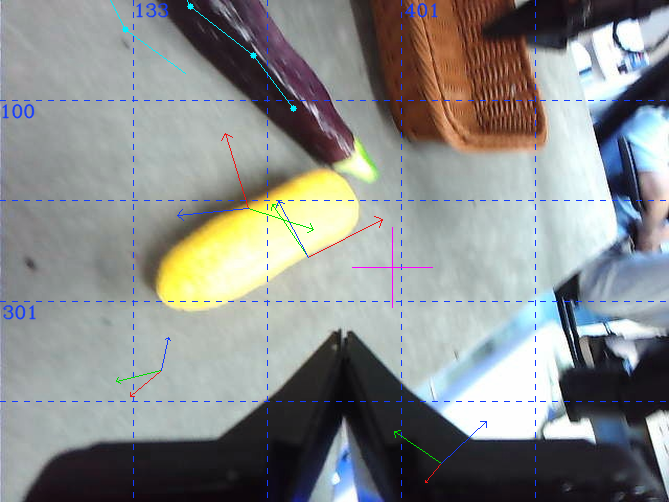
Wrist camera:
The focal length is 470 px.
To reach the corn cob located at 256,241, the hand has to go left.
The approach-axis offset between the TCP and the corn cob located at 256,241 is 11 cm.
